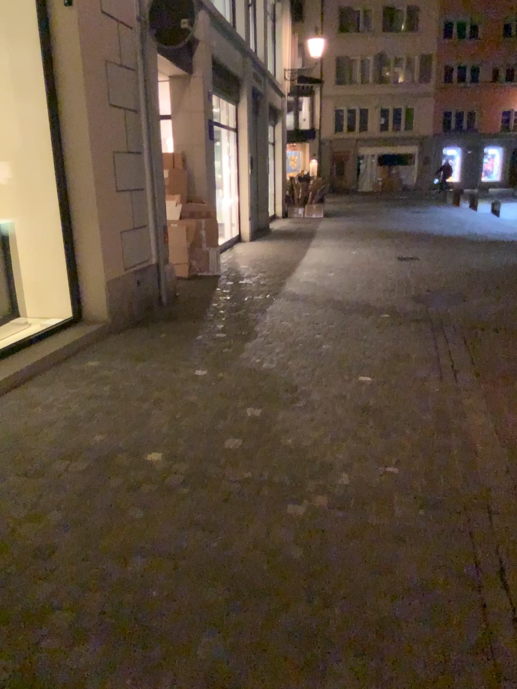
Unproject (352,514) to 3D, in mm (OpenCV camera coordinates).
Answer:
(404, 750, 2402)

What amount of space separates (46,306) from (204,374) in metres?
1.75

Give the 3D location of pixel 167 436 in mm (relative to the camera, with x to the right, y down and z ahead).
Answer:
(-496, 543, 3111)

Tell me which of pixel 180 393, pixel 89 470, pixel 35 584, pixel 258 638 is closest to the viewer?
pixel 258 638

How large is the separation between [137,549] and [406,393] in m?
2.16

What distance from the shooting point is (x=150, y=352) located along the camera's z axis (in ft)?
14.8

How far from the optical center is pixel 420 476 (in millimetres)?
2701

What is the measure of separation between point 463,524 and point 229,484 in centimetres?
103

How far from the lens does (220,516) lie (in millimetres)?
2385

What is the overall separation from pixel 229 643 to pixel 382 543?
0.76 metres

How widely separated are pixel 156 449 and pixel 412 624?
1.57 m

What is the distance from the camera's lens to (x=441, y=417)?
336 cm

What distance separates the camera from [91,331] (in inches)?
194

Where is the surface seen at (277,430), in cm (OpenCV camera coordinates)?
(11, 53, 319)

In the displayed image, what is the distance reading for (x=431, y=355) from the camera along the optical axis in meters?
4.50

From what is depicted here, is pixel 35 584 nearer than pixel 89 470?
Yes

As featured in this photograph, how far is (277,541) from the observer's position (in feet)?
7.30

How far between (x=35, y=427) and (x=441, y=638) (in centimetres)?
234

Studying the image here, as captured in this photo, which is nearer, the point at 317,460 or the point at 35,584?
the point at 35,584

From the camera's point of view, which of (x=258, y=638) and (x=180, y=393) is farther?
(x=180, y=393)

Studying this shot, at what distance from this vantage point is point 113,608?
186 cm

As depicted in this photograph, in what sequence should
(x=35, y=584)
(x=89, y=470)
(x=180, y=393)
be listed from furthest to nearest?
(x=180, y=393), (x=89, y=470), (x=35, y=584)

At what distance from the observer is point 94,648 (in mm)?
1701
